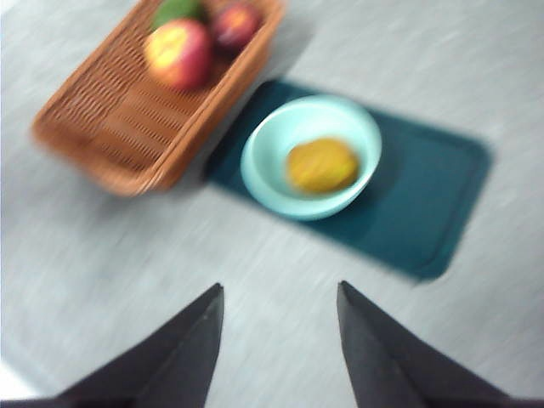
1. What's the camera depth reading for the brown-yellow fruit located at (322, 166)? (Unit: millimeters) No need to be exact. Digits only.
348
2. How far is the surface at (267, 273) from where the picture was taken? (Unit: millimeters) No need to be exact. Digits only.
369
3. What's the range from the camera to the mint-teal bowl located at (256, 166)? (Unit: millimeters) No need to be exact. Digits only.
366
